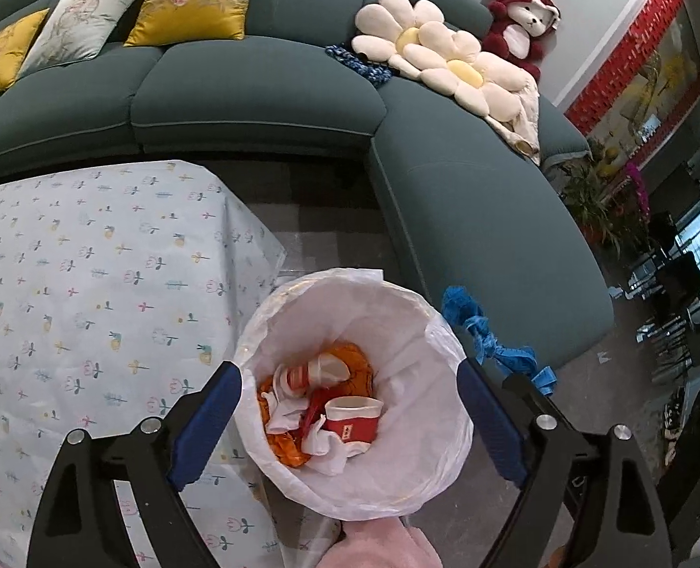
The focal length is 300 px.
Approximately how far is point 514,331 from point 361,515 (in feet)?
1.45

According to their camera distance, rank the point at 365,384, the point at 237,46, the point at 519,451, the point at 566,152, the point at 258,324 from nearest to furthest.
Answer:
the point at 519,451
the point at 258,324
the point at 365,384
the point at 237,46
the point at 566,152

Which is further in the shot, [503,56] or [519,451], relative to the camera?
[503,56]

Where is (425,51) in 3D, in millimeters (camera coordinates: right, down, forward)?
(304, -923, 913)

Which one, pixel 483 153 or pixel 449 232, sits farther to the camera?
pixel 483 153

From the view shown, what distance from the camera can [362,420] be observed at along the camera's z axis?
39.7 cm

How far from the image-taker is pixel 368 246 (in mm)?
997

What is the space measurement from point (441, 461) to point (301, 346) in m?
0.24

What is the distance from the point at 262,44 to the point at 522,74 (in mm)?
1043

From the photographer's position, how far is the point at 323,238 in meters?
0.95

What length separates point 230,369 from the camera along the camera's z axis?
4.18 inches

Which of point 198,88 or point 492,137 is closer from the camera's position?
point 198,88

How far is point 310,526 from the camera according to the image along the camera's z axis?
0.26 metres

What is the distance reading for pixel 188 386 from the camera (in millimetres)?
235

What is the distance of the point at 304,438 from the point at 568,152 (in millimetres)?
1424

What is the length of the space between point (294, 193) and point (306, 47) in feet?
1.76

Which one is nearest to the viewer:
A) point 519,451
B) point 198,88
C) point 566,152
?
point 519,451

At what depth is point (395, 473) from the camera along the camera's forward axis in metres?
0.30

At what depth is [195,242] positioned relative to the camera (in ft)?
1.01

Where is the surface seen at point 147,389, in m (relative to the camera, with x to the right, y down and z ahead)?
(-0.184, 0.097, 0.218)

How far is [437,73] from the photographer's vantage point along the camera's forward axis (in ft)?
2.97

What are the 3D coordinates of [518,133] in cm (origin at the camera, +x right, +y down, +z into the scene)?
(65.3, -57.6, 92.6)

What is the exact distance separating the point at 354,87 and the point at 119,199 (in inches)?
27.87
